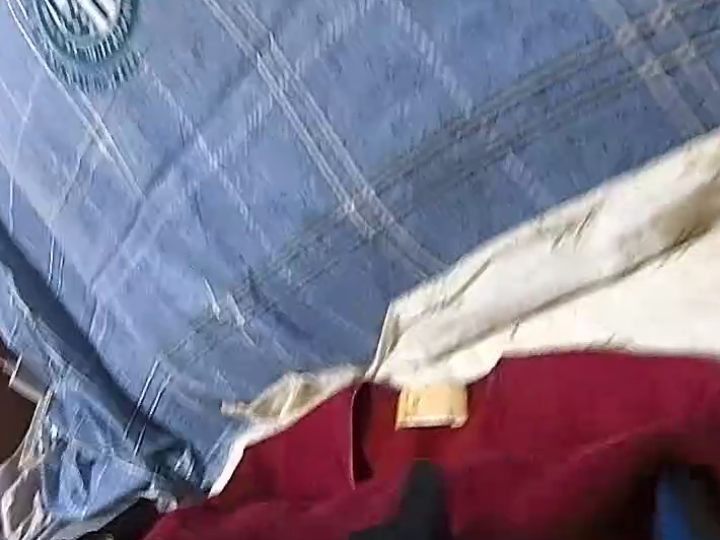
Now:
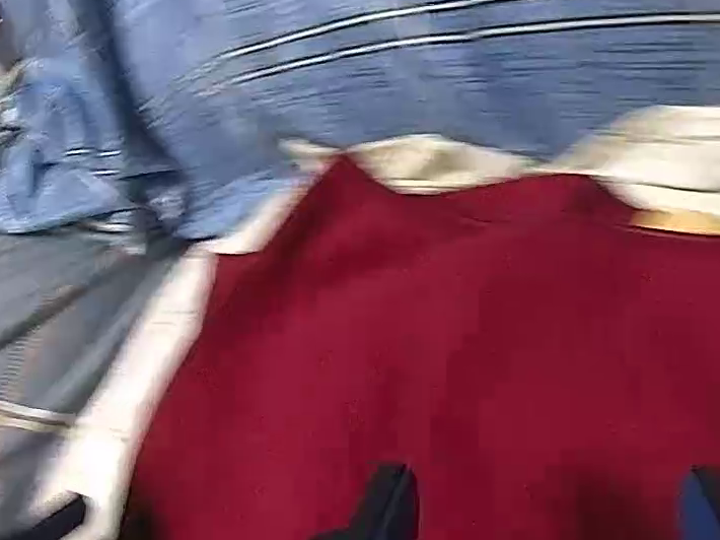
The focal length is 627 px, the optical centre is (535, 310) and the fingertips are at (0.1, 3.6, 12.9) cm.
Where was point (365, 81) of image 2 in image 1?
[237, 354]
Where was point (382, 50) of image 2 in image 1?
[232, 332]
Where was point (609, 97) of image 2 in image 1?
[363, 311]
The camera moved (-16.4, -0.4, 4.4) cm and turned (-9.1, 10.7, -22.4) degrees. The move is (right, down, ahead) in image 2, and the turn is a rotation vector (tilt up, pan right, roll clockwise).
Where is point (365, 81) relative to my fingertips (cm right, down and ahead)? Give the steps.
In image 1: (237, 354)
Lens distortion: too large to triangulate
Depth by eye: about 29.4 cm
Right of the camera: about -8.6 cm
Down from the camera: about -11.5 cm
From the fingertips = (right, down, depth) - fingertips = (-8.6, -11.5, 29.4) - (0.1, 3.6, 12.9) = (-8.7, -15.1, 16.5) cm
Would closing now pinch that exact spot? no
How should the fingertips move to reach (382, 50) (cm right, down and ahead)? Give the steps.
In image 1: (232, 332)
Lens distortion: too large to triangulate
Depth by eye: about 27.9 cm
Right of the camera: about -7.4 cm
Down from the camera: about -12.6 cm
From the fingertips = (right, down, depth) - fingertips = (-7.4, -12.6, 27.9) - (0.1, 3.6, 12.9) = (-7.5, -16.2, 15.0) cm
Would closing now pinch that exact spot? no
